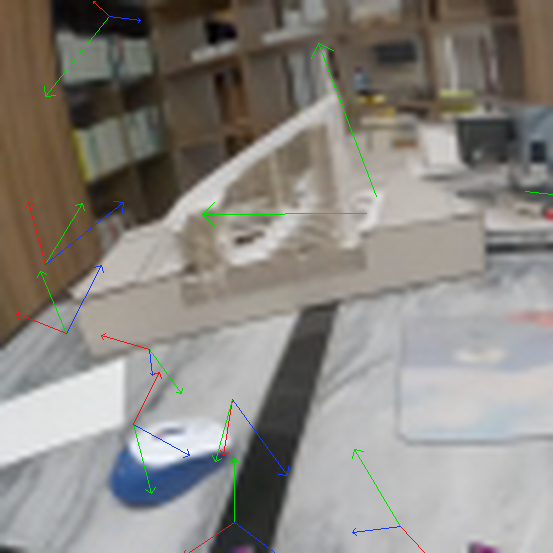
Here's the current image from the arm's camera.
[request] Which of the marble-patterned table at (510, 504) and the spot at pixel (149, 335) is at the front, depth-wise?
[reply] marble-patterned table at (510, 504)
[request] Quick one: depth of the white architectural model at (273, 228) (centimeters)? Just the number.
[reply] 65.8
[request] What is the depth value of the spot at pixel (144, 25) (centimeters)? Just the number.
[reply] 295.8
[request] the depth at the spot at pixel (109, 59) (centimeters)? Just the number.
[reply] 240.0
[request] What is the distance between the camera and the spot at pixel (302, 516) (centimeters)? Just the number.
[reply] 31.4
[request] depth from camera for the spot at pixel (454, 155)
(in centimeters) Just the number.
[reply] 139.3
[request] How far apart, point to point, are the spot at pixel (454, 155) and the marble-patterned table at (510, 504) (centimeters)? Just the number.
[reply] 129.0
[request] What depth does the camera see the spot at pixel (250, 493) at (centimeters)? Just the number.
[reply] 34.6
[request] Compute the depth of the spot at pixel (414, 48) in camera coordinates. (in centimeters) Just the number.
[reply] 636.2
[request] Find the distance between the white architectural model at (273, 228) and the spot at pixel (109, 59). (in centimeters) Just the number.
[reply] 228.2
